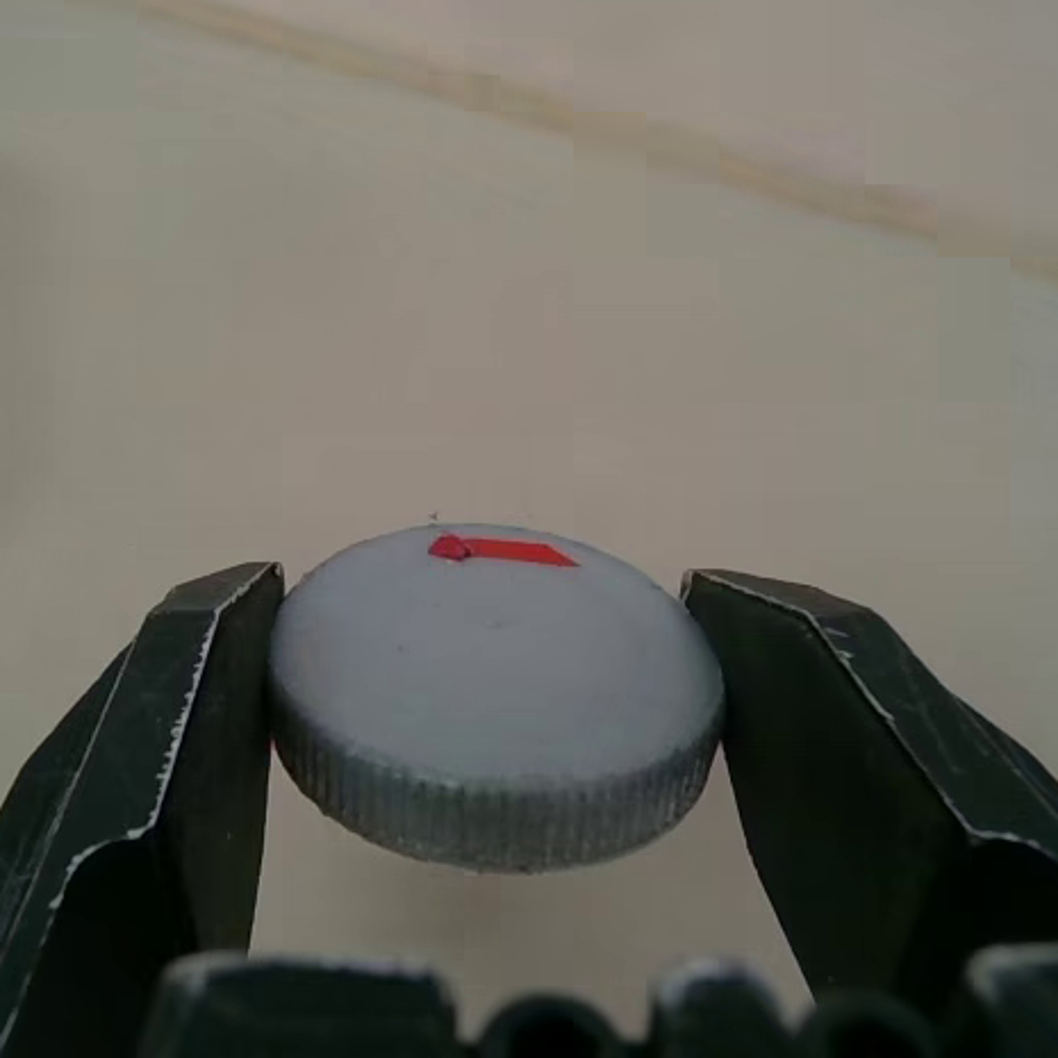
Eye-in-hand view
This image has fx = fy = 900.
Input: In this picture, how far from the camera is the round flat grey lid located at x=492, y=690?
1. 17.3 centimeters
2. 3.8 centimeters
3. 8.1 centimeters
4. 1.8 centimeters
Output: 3
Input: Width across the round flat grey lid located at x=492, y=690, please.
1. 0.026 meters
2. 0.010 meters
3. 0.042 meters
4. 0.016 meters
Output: 3
